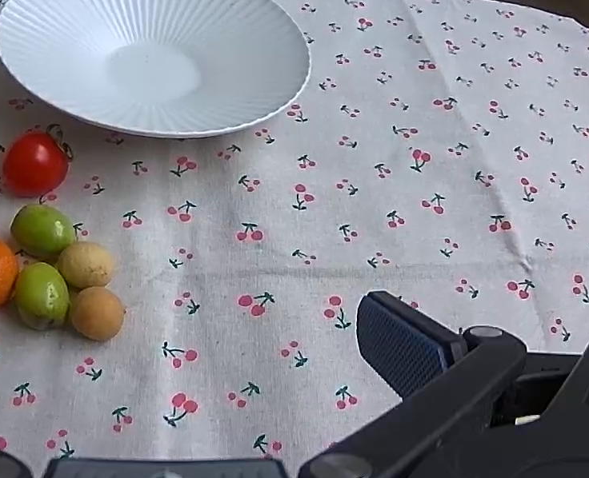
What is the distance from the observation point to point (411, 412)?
0.074 meters

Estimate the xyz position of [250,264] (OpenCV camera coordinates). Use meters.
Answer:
(-0.023, 0.013, 0.312)

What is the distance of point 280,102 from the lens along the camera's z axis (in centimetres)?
35.2

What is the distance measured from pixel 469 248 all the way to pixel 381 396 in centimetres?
10.6

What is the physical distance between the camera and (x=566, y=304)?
0.317 m

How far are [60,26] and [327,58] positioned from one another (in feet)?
0.646

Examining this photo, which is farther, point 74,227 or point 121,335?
point 74,227

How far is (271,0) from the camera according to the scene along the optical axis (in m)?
0.422

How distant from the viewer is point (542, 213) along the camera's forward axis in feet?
1.172

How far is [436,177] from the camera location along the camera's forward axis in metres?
0.367

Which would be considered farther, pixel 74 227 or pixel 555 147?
pixel 555 147

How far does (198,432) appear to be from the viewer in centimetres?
25.6

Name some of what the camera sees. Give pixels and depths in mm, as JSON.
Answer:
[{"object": "white plate", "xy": [81, 16], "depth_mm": 386}]

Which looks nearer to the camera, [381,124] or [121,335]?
[121,335]

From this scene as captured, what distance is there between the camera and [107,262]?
0.927ft

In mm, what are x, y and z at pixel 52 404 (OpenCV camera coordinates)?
(-106, 78, 249)

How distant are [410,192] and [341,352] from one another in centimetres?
11.8

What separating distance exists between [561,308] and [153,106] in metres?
0.283
